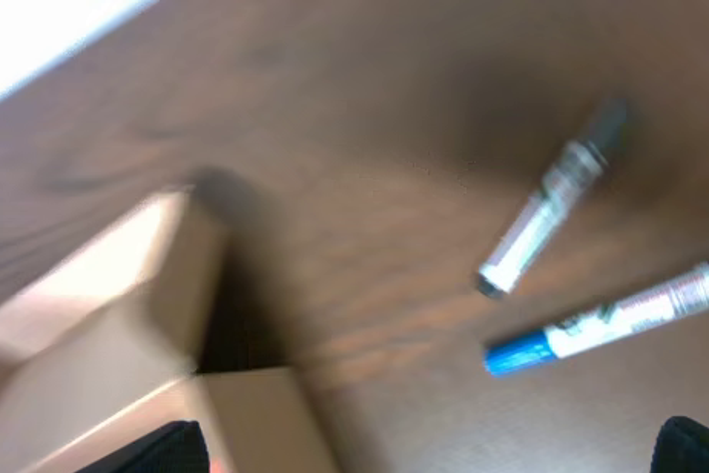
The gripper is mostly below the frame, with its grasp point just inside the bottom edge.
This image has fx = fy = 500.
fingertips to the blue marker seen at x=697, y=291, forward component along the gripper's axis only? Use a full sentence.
The fingertips would draw level with the blue marker seen at x=697, y=291 after a forward move of 164 mm.
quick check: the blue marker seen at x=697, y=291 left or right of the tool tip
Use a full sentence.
With the gripper as reference, the blue marker seen at x=697, y=291 sits to the right.
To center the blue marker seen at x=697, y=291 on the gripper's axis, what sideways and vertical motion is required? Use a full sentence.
The alignment correction needed for the blue marker seen at x=697, y=291 in the end effector's frame is 143 mm to the right and 46 mm down.
